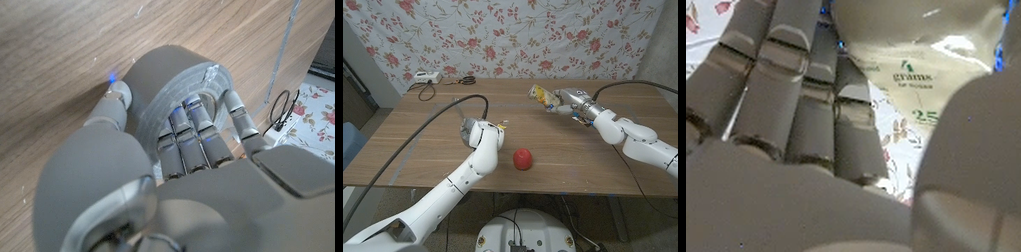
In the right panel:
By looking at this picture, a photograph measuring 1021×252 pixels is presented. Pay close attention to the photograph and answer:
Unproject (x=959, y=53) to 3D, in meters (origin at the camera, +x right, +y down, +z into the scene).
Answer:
(0.031, -0.020, 0.113)

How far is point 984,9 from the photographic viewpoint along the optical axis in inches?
4.26

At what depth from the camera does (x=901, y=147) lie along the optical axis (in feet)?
2.42

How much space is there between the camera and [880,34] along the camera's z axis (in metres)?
0.12

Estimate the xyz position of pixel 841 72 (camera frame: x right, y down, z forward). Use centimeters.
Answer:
(-0.5, -1.8, 13.3)

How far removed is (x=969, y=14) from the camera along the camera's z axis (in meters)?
0.11

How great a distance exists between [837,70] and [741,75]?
3.9 centimetres

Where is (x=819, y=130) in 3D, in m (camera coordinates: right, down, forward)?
(-0.011, 0.001, 0.121)

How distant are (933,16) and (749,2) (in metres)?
0.06

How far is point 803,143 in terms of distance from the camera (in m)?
0.12

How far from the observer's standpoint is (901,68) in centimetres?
12.4

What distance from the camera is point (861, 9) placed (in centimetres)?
11.7

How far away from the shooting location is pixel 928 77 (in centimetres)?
12.4

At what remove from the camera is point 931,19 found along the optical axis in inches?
4.33
